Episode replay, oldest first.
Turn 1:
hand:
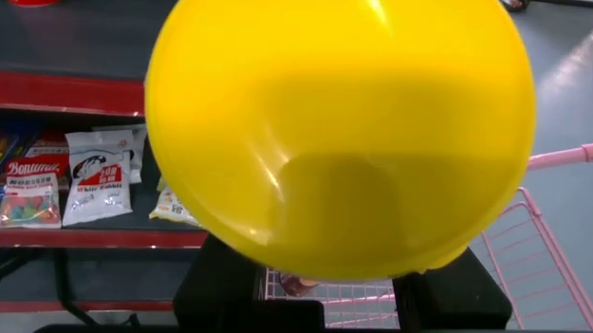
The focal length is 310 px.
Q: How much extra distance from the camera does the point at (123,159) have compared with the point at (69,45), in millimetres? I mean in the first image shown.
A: Approx. 342 millimeters.
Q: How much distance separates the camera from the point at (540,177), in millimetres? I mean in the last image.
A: Approx. 1564 millimeters.
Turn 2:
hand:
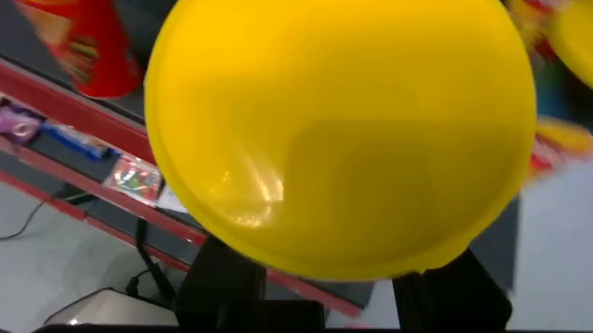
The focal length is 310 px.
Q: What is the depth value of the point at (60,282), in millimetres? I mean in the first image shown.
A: Approx. 944 millimeters.
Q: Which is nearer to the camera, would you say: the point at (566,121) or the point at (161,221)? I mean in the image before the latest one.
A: The point at (161,221).
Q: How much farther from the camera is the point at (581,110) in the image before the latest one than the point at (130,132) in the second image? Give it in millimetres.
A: 1723 millimeters.
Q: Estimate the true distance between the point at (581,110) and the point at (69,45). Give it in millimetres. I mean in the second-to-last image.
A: Approx. 2702 millimeters.
